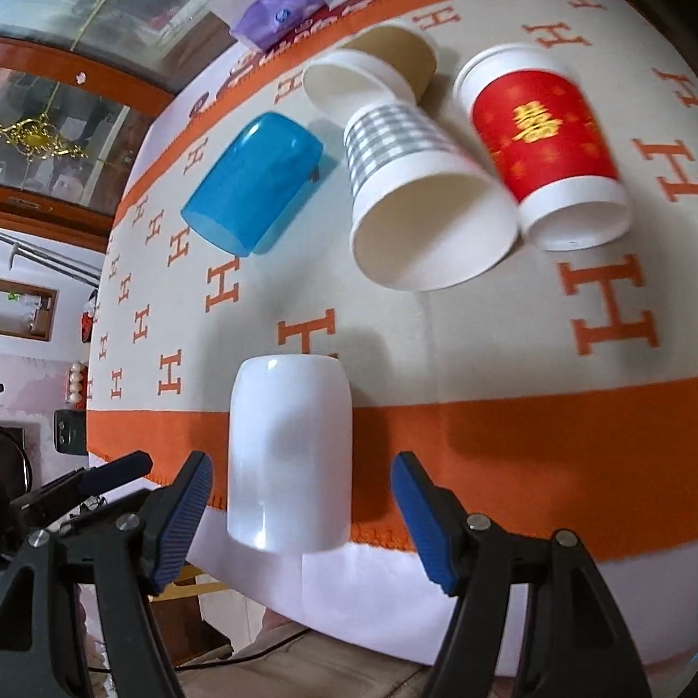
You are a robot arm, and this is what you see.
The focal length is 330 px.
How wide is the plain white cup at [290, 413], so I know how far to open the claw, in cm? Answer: 6 centimeters
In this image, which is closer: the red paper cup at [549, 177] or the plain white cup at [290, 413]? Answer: The red paper cup
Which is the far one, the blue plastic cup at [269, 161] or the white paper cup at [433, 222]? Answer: The blue plastic cup
